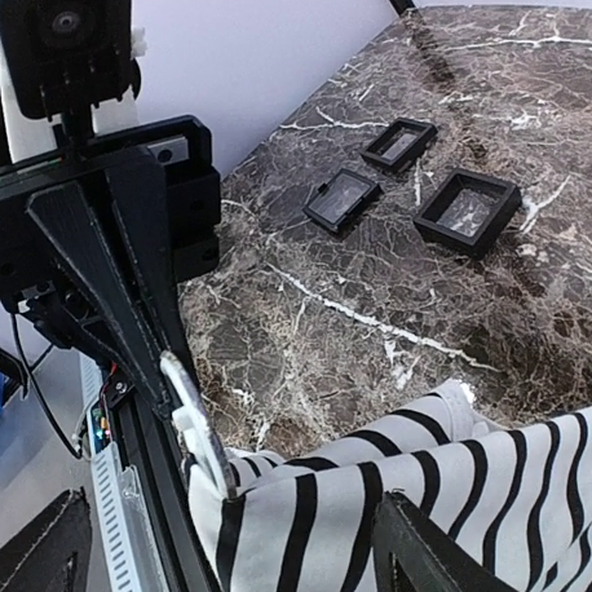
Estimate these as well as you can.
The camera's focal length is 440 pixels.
Does the fabric near (x=590, y=467) have to be pushed rightward to align with the gripper, assuming the gripper remains in place? Answer yes or no.
no
Would carrying the fabric near (x=590, y=467) to the small black box near (x=472, y=207) move it farther from the camera or closer to the camera?
farther
Looking at this photo, which direction (right or left) should the gripper shift to avoid the small black box near (x=472, y=207)?
left
In the camera image, is the fabric near (x=590, y=467) up or down from the small black box near (x=472, y=207)?
down
